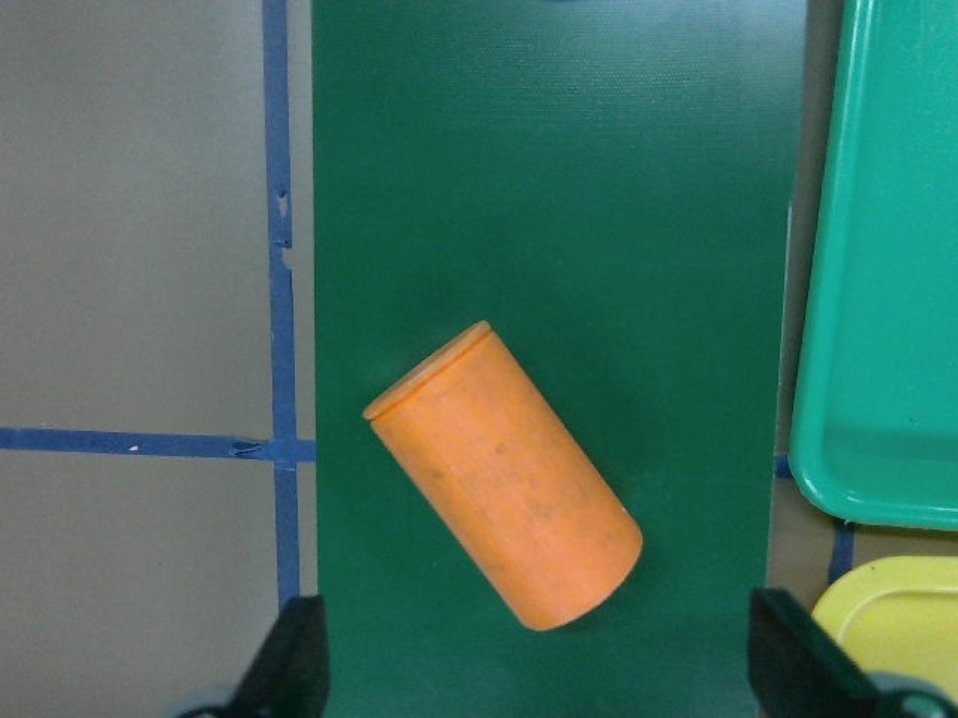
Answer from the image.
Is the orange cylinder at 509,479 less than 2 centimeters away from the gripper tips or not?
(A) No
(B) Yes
(A) No
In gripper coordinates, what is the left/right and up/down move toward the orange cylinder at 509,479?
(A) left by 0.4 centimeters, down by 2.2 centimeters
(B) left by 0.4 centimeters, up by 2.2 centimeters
(B) left by 0.4 centimeters, up by 2.2 centimeters
